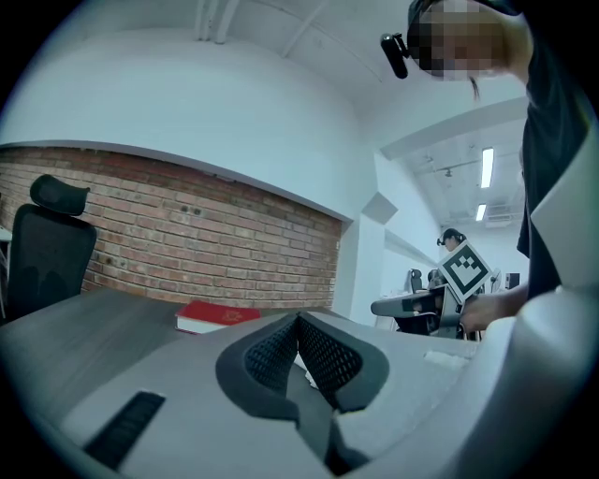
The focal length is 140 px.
[request] Which of the two, pixel (293, 140) or pixel (332, 283), is further from the camera?
[reply] pixel (332, 283)
[request] Depth estimate for pixel (263, 243), please. Roughly is fine. Write numbers in words.
[reply] eight hundred seventy-eight millimetres
[request] the camera and pixel (371, 146) less than 600 millimetres apart? Yes or no?
[reply] no
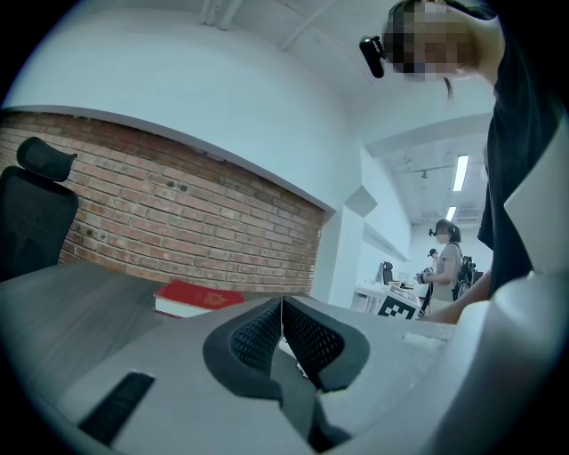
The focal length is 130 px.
[request] Which of the two, pixel (196, 259) or pixel (313, 210), is further from the camera?
[reply] pixel (313, 210)
[request] Depth estimate for pixel (303, 233), please. Roughly is fine. Write numbers in words.
[reply] one thousand eighty-five millimetres
[request] the camera and pixel (284, 273) less than 2000 millimetres apart? Yes or no?
[reply] yes
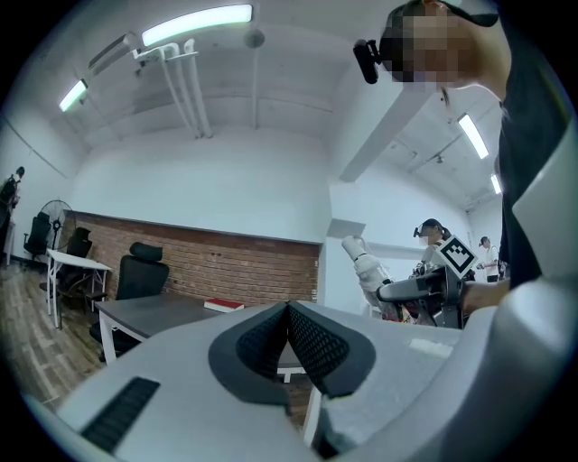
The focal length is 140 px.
[request] Which of the two, pixel (205, 184) or pixel (240, 136), is further from the camera?
[reply] pixel (240, 136)
[request] Depth estimate for pixel (319, 111), please. Roughly is fine. Write numbers in words.
[reply] one thousand five hundred thirty-nine millimetres
[request] the camera and pixel (258, 169) less than 3000 millimetres apart? Yes or no?
[reply] yes
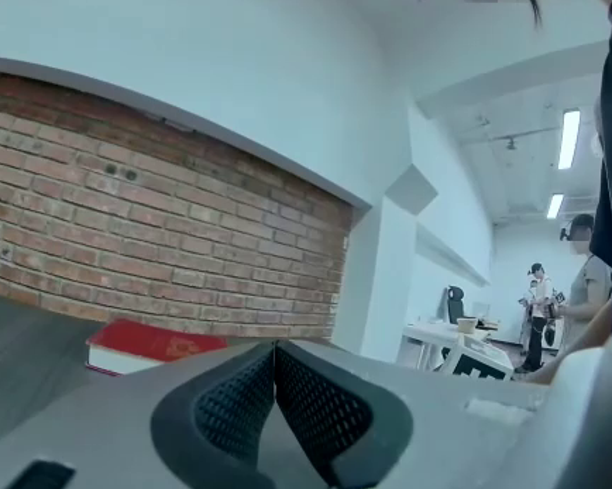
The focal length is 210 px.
[request] Which of the two, pixel (326, 262) or pixel (229, 295), is further from the camera?
[reply] pixel (326, 262)
[request] Depth estimate for pixel (209, 143), please. Roughly is fine. Write numbers in words.
[reply] seven hundred twenty-nine millimetres
[request] the camera and pixel (292, 358) less than 40 millimetres apart? Yes or no?
[reply] no
